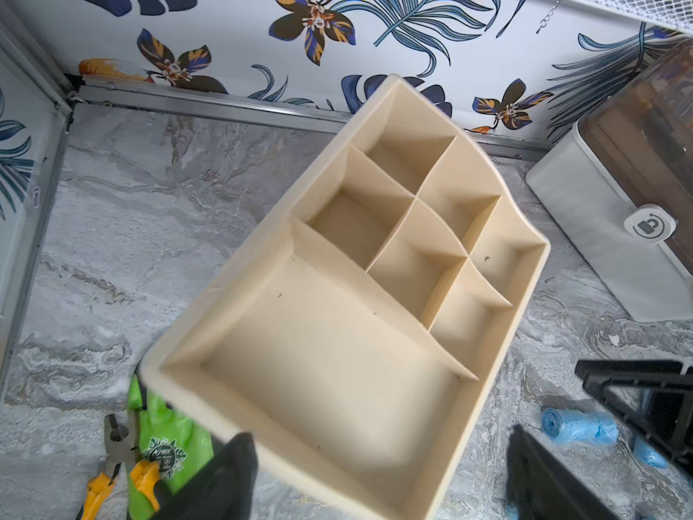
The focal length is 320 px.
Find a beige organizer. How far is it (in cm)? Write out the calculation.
Location: (339, 346)
Opposite edges: (265, 469), (506, 187)
Size in the image = sqrt((506 - 265)**2 + (469 - 187)**2) = 371 px
Actual size ~ 20.9 cm
Depth = focal length * actual size / size in the image = 320 * 20.9 / 371 = 18.0 cm
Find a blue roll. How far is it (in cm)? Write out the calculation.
Location: (568, 425)
Opposite edges: (542, 425), (618, 430)
Size in the image = sqrt((618 - 542)**2 + (430 - 425)**2) = 76 px
Actual size ~ 10.5 cm
Depth = focal length * actual size / size in the image = 320 * 10.5 / 76 = 44.2 cm
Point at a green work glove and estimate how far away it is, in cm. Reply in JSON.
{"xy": [174, 439], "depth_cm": 34.7}
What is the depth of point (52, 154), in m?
0.414
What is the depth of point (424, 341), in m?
0.197
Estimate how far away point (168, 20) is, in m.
0.395
